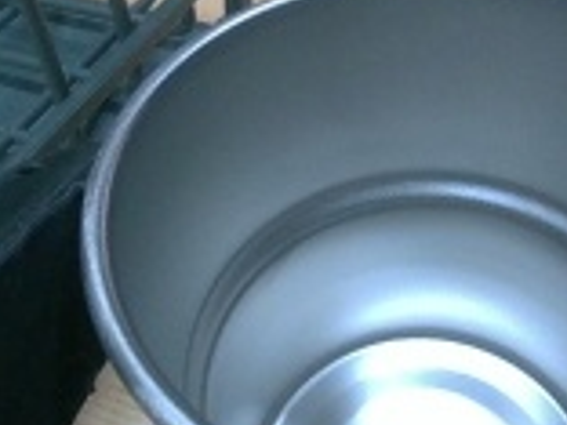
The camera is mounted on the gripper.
Q1. How far is point [303, 99] from where the picture was taken, in cm? Tell me briefly.
A1. That's 10.4 cm.

Q2. What's the depth of point [136, 368] in this frame, in cm? Tell me briefly.
A2. I'd say 6.6 cm.

Q3. How far into the scene is the empty steel cup at pixel [463, 317], counting from the camera, in cm? Tell me briefly.
A3. It's roughly 13.0 cm from the lens.

